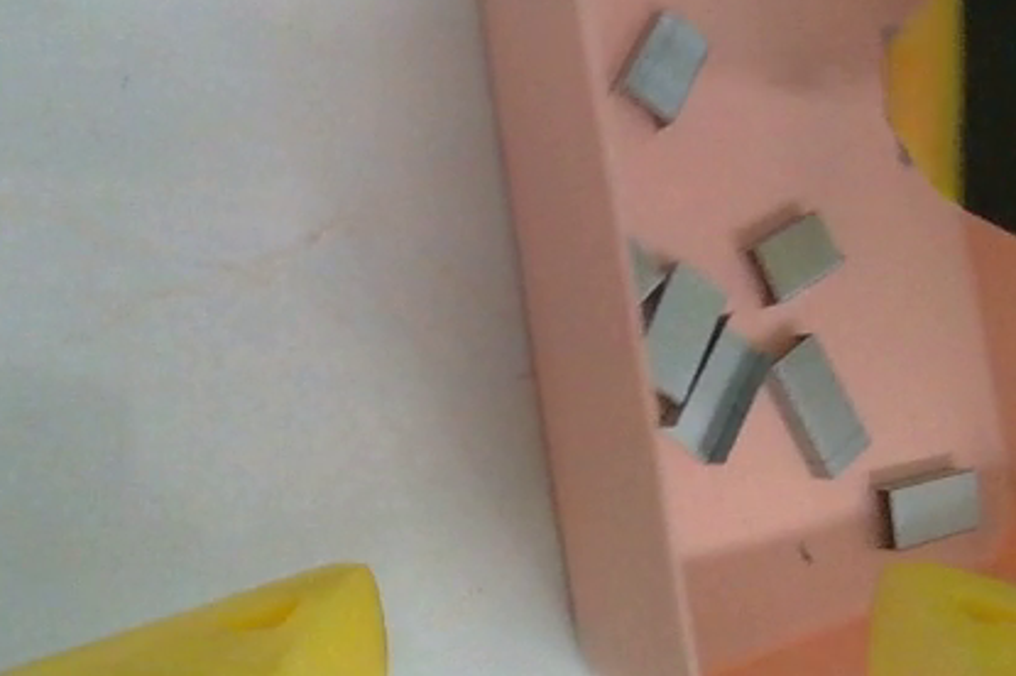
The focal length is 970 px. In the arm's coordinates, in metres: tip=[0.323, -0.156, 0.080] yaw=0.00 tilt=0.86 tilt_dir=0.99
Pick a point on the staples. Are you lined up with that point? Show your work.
Staples: pixel (733, 366)
Going straight down, the gripper lands at: (398, 566)
Offset right in the image ≈ 0.062 m
Offset up in the image ≈ 0.034 m
Image right, in the arm's axes = (cos(yaw), sin(yaw)) = (cos(0.00), sin(0.00)) = (1.000, 0.000)
Image up, in the arm's axes = (-sin(yaw), cos(yaw)) = (0.000, 1.000)
Move = offset right × image right + offset up × image up = 0.062 × (1.000, 0.000) + 0.034 × (0.000, 1.000) = (0.062, 0.034) m
Goal = tip + move = (0.323, -0.156) + (0.062, 0.034) = (0.385, -0.122) m
Length of the move = √(0.062² + 0.034²) = 0.071 m
Lined up (within 0.02 m)? 0.071 ≥ 0.02, so no
